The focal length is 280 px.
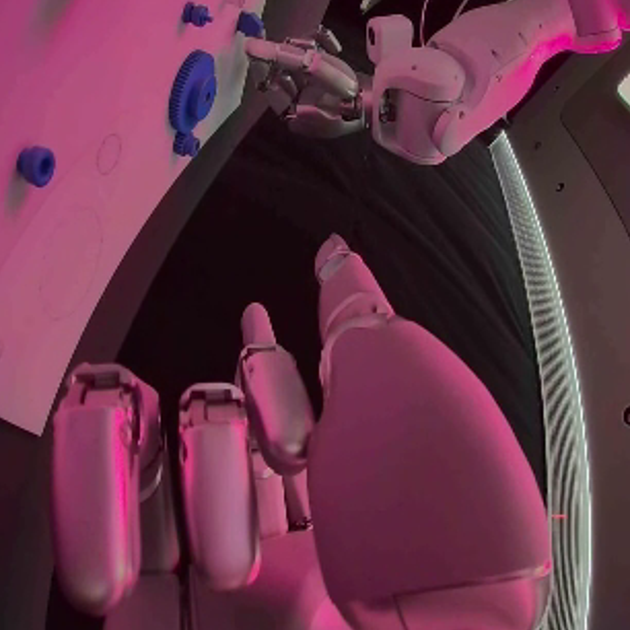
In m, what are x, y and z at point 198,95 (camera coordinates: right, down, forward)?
(-0.098, -0.151, 0.203)

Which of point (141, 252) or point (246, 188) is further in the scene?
point (246, 188)

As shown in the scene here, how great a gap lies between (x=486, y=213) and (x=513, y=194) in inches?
29.86

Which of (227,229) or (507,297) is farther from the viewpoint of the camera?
(507,297)

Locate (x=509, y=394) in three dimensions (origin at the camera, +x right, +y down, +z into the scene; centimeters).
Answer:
(81.4, 24.3, 96.3)

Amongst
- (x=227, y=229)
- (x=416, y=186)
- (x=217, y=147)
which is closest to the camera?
(x=217, y=147)

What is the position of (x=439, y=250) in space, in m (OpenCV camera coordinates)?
(0.518, -0.230, 1.093)

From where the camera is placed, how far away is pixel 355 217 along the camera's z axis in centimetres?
90.9

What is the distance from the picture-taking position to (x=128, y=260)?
0.24m

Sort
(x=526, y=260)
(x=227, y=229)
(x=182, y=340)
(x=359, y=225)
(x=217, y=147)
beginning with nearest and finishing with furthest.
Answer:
(x=217, y=147)
(x=182, y=340)
(x=227, y=229)
(x=359, y=225)
(x=526, y=260)

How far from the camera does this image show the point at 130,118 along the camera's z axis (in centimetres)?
15.5

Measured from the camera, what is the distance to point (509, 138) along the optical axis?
7.952ft

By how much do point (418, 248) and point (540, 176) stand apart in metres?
1.84

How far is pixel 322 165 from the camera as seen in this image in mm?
945

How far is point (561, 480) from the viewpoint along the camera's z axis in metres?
0.82

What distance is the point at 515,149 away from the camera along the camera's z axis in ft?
7.40

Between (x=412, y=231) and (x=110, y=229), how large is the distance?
1039 mm

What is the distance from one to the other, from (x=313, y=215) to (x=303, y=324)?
1.013 feet

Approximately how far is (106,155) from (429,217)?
48.63 inches

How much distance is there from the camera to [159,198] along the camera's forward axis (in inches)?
9.95

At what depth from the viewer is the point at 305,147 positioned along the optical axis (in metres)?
0.95

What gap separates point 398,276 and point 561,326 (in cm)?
113.4
